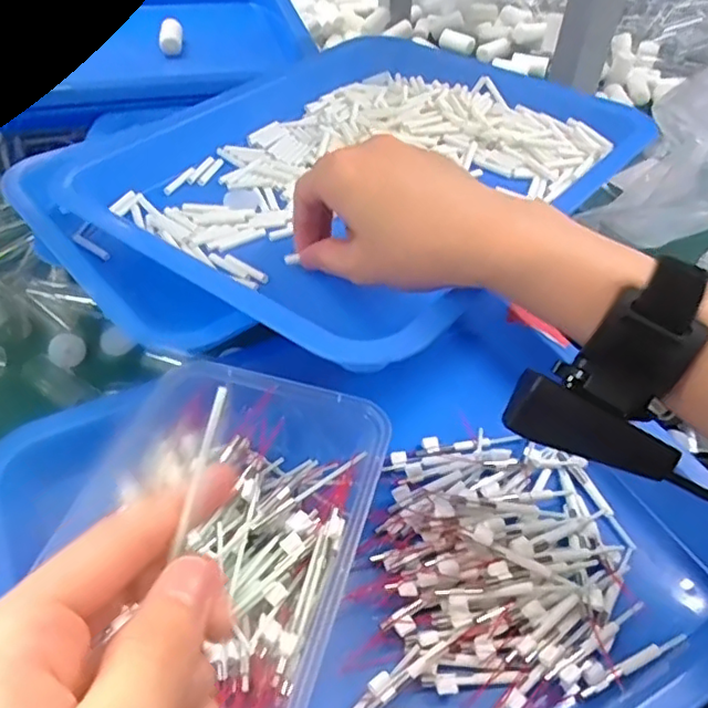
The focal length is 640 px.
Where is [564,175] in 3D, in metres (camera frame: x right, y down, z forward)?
(0.141, -0.119, 0.425)

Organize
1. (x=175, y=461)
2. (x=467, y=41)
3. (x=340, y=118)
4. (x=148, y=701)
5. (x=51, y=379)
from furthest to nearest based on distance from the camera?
(x=467, y=41)
(x=340, y=118)
(x=51, y=379)
(x=175, y=461)
(x=148, y=701)

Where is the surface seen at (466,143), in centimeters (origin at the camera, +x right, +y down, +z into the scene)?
(7.9, -14.9, 44.9)

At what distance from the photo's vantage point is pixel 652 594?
1.007ft

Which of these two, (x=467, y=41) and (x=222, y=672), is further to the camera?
(x=467, y=41)

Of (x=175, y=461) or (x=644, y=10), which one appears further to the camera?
(x=644, y=10)

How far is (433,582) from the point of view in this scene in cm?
29.4

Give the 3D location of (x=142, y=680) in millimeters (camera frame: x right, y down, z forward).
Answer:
(-43, 67, 131)

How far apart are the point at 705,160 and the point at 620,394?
1.160ft

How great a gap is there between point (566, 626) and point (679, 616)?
5.7cm

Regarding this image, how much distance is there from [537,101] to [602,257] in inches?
10.72

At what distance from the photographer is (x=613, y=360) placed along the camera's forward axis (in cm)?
25.4

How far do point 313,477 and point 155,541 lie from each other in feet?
0.541

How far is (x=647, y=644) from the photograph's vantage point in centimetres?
29.1

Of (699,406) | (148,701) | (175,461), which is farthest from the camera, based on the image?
(175,461)

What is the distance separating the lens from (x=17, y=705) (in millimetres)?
119

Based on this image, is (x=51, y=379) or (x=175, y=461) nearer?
(x=175, y=461)

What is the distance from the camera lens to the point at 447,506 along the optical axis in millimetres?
310

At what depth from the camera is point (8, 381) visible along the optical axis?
38.7 centimetres

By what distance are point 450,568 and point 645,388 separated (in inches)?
4.68

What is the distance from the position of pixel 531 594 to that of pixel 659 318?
0.138 m

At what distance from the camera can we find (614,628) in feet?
0.946

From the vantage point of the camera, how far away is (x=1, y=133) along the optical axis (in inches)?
21.92
